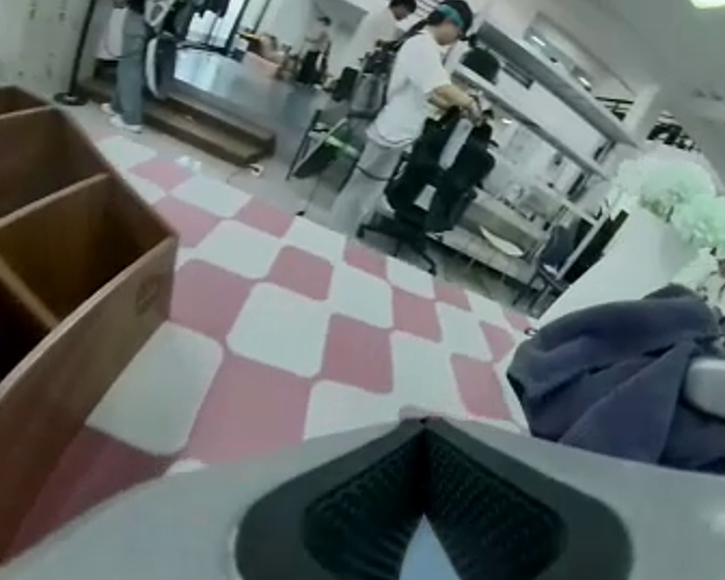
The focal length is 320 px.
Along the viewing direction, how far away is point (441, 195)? Roughly 1939 millimeters from the viewpoint.
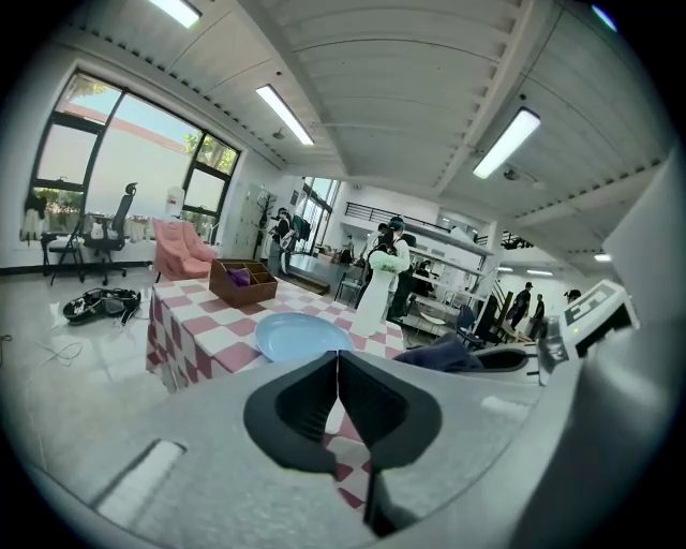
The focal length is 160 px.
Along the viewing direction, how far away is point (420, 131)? Roughly 1587 millimeters from the viewpoint.
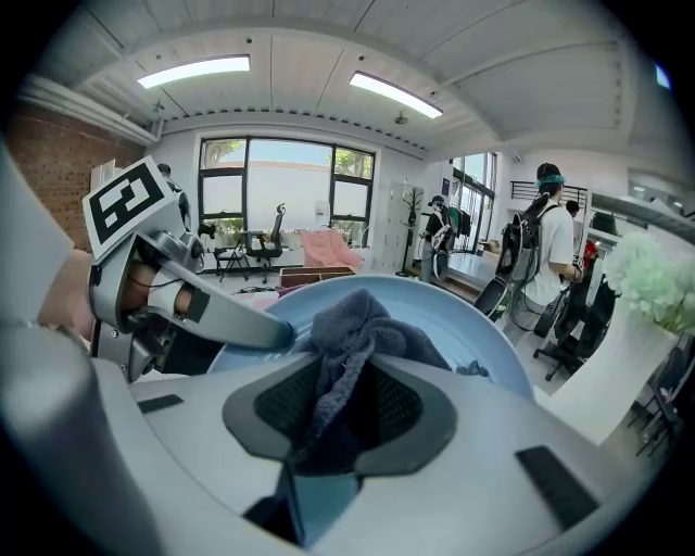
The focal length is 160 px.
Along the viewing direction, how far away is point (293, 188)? Roughly 2860 millimeters from the viewpoint.
